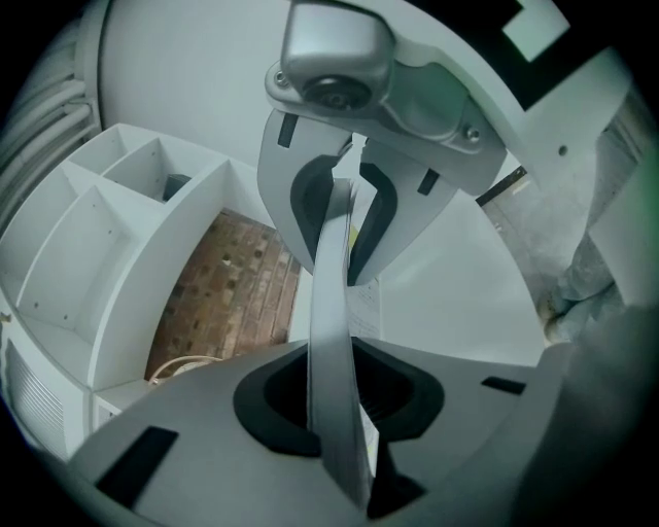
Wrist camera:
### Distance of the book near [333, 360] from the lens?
Roughly 56 millimeters from the viewpoint.

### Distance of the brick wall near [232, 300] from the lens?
Roughly 504 millimeters from the viewpoint.

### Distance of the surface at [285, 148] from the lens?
Roughly 72 millimeters from the viewpoint.

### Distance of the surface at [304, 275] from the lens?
Roughly 625 millimeters from the viewpoint.

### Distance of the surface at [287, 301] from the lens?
Roughly 623 millimeters from the viewpoint.

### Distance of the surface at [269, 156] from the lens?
Roughly 75 millimeters from the viewpoint.

